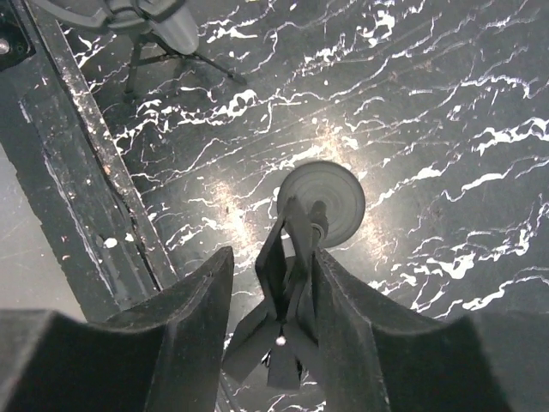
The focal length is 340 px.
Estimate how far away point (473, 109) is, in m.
0.41
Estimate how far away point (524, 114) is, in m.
0.40
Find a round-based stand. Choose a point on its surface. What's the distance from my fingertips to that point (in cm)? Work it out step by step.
Where the fingertips would meet: at (271, 254), depth ≈ 14.9 cm
Round-based stand: at (321, 180), depth ≈ 43.1 cm
Ahead = object depth − fingertip depth = 43.1 − 14.9 = 28.2 cm
Right of the fingertips ≈ 6.1 cm
Down from the fingertips ≈ -5.6 cm
Straight-line distance = √(ahead² + right² + down²) = √(28.2² + 6.1² + (-5.6)²) = 29.4 cm
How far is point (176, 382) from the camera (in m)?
0.06
